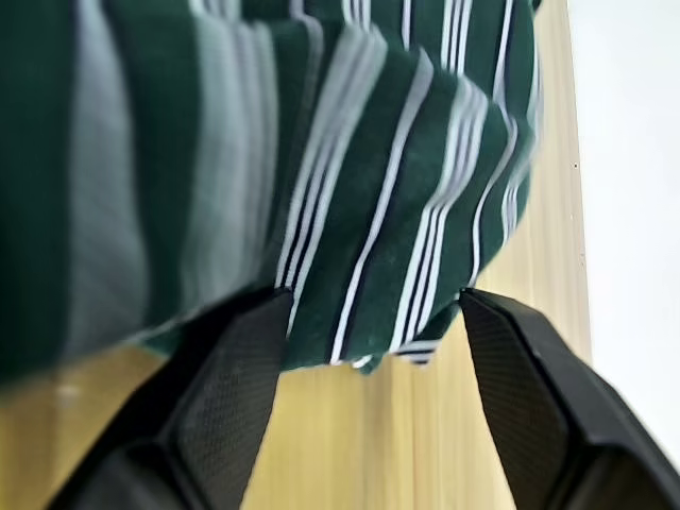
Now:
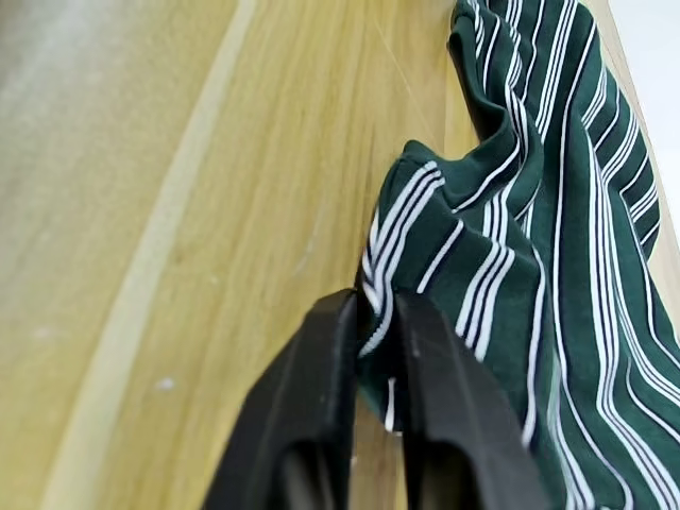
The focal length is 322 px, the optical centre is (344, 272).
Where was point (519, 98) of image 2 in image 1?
out of view
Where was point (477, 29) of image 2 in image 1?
out of view
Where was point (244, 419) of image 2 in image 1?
on the gripper
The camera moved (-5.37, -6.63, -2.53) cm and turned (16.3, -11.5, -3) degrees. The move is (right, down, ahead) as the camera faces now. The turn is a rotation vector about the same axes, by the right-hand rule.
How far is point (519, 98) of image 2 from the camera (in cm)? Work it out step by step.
Same point in image 1: out of view, so can't triangulate
Estimated depth ≈ 21.5 cm
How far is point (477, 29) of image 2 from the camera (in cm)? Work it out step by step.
Same point in image 1: out of view, so can't triangulate
Estimated depth ≈ 21.0 cm
